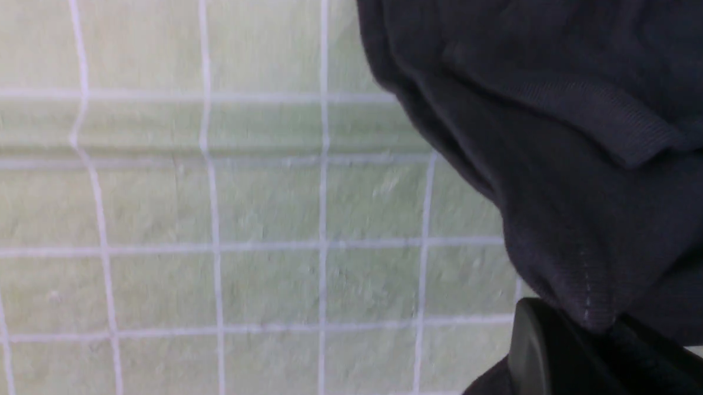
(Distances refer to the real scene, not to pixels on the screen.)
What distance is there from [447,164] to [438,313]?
74mm

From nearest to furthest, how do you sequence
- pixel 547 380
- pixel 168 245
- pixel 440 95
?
pixel 547 380
pixel 440 95
pixel 168 245

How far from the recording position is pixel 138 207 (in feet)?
0.76

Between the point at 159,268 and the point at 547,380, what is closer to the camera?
the point at 547,380

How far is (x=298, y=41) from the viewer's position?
219 millimetres

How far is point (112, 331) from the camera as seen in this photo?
0.25 meters

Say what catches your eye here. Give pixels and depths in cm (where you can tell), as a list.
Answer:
- tablecloth [211,222]: 23.6 cm
- shirt [566,165]

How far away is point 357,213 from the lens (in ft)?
0.79

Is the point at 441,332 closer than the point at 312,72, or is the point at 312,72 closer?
the point at 312,72

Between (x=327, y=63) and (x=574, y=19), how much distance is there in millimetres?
102

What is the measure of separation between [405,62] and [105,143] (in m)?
0.13

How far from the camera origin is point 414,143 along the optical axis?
235 mm

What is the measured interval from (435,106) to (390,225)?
0.224 feet

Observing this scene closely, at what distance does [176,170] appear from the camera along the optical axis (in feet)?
0.75

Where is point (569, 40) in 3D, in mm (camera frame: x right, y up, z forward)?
(88, 63, 215)

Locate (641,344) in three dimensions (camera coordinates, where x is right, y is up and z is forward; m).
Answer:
(0.050, -0.025, 0.091)

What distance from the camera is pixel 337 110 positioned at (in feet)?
0.75

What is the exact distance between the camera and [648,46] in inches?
8.47
